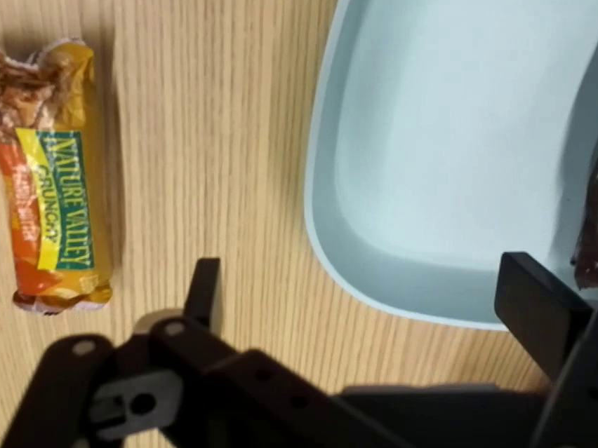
What is the depth value of the light blue plate at pixel (441, 147)?
A: 23.2cm B: 43.0cm
Answer: A
Give the depth of the surface at (514, 41) relative to the camera.
A: 46.4cm B: 101.6cm C: 222.3cm D: 21.2cm
Answer: D
Please report the distance between the lens and the surface at (222, 228).
A: 53.2cm B: 24.7cm
Answer: B
Is the Nature Valley bar at pixel (48, 195) less than 37cm out from the lens?
A: No B: Yes
Answer: B
Hey, which is nearer the camera, the surface at (191, 209) or the surface at (482, 16)?
A: the surface at (191, 209) B: the surface at (482, 16)
Answer: B
closest to cam between the surface at (334, 155) and the surface at (388, 361)?
A: the surface at (334, 155) B: the surface at (388, 361)
Answer: A
Distance of the surface at (294, 261) relative to the Nature Valley bar at pixel (48, 195)?
A: 22.1cm B: 11.8cm C: 6.3cm
Answer: B
